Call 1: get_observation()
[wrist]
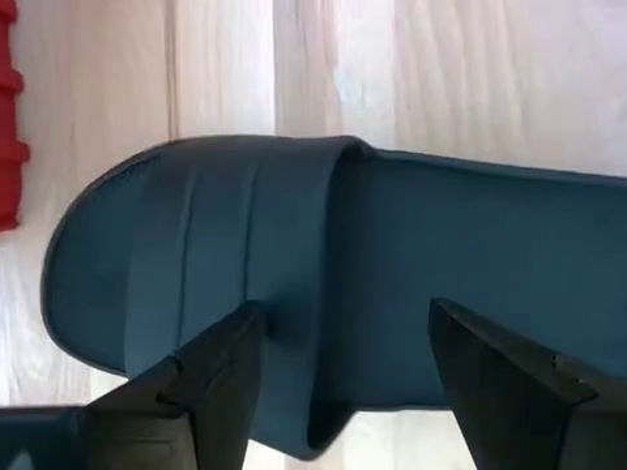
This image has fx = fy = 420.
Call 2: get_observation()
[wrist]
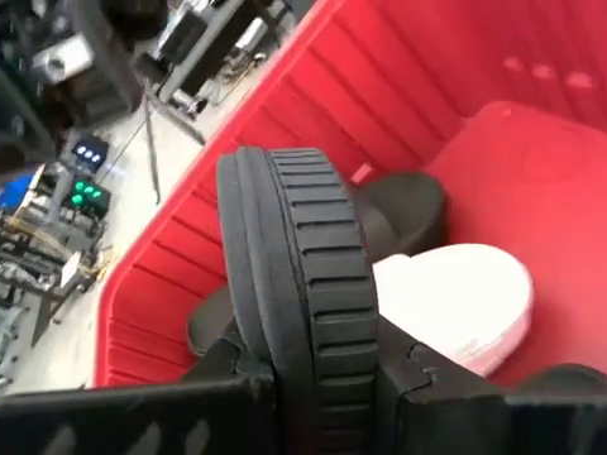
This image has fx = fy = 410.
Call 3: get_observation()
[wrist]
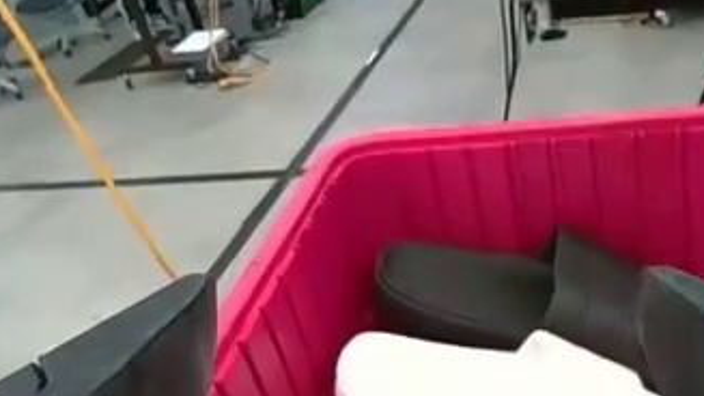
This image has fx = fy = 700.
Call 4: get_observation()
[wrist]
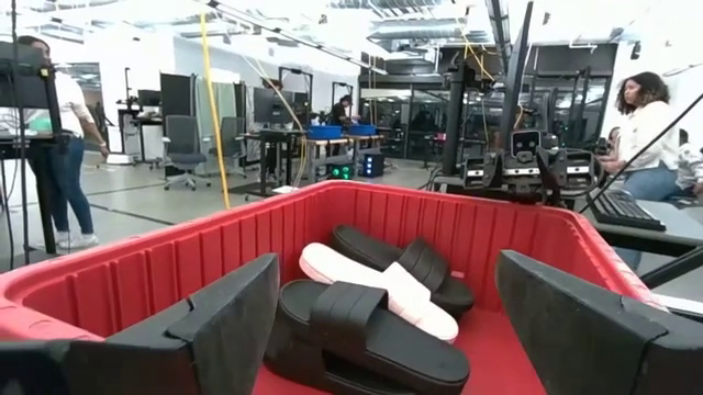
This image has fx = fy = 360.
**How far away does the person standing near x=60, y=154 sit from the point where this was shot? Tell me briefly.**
213.6cm, roughly.

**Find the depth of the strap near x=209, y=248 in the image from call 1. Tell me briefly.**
Its depth is about 12.0cm.

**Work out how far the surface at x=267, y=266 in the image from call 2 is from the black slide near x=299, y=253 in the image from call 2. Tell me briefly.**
approx 0.6cm

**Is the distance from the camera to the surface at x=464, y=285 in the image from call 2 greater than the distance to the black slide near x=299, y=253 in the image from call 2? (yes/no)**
yes

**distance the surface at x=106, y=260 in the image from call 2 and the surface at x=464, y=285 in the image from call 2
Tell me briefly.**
Somewhere around 404.7cm.

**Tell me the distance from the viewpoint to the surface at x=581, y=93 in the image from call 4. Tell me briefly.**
I'd say 521.5cm.

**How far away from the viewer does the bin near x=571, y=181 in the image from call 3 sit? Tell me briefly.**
The bin near x=571, y=181 in the image from call 3 sits about 54.4cm away.

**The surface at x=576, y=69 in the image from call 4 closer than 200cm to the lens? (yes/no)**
no

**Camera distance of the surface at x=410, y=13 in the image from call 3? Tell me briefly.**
Its depth is about 456.7cm.

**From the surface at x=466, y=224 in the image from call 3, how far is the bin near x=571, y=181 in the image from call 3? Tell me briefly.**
About 9.5cm.

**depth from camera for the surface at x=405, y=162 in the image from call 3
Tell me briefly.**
It's roughly 57.9cm from the lens.

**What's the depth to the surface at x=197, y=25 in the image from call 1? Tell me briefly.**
The depth is 17.0cm.

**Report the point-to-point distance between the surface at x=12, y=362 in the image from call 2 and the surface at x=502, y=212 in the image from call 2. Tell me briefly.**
About 552.3cm apart.

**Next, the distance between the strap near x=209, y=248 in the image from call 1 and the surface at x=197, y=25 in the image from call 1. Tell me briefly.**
About 10.3cm, straight-line.

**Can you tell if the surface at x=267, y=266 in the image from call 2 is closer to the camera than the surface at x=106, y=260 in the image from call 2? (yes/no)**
yes

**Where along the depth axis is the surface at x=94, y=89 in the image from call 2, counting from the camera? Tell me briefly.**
Around 15.8cm.

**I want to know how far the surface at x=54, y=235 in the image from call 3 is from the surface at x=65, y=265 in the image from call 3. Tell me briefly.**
They're about 29.8cm apart.

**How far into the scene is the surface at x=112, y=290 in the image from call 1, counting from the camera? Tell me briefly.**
About 15.9cm from the camera.

